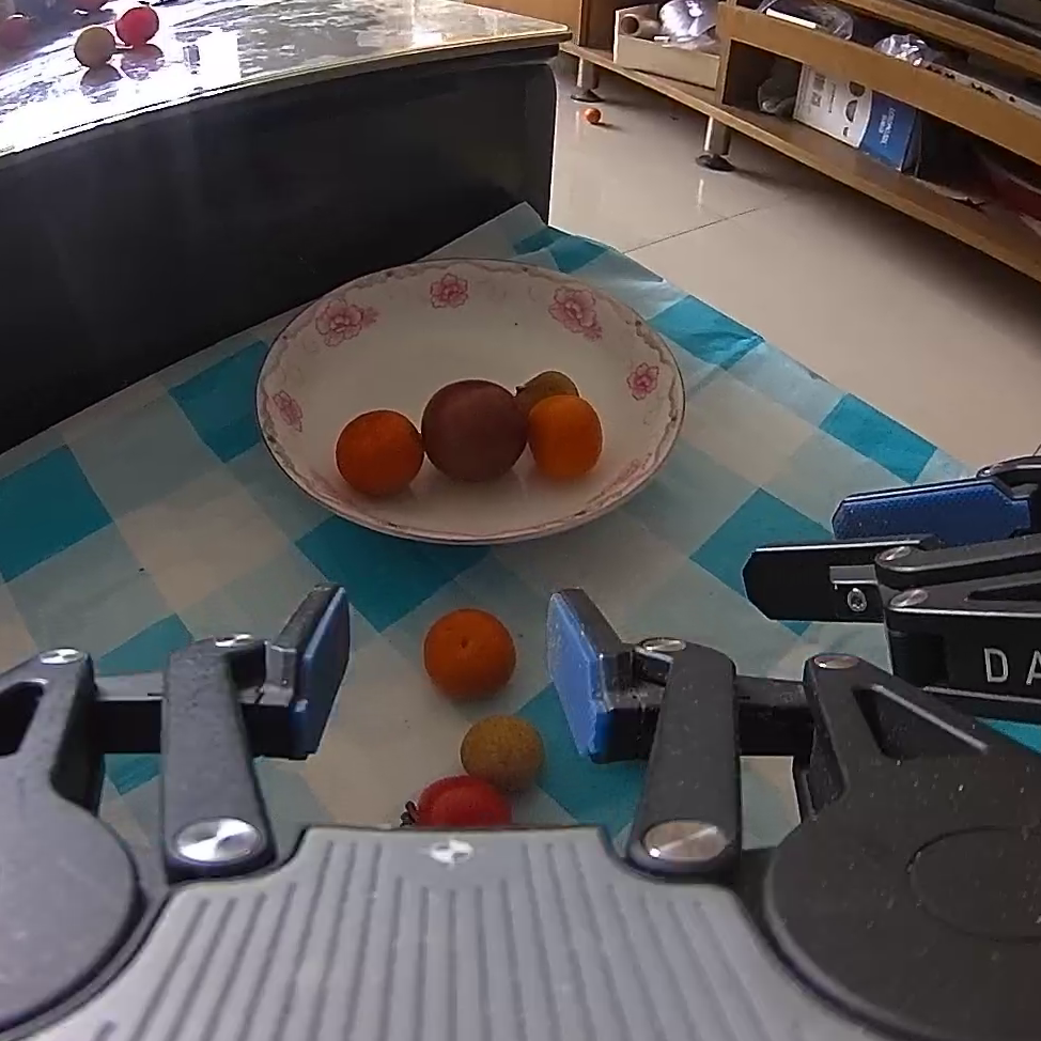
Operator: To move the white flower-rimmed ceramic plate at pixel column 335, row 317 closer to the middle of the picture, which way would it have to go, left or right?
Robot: right
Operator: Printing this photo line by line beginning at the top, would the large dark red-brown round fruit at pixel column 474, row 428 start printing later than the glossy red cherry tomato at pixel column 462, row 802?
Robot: no
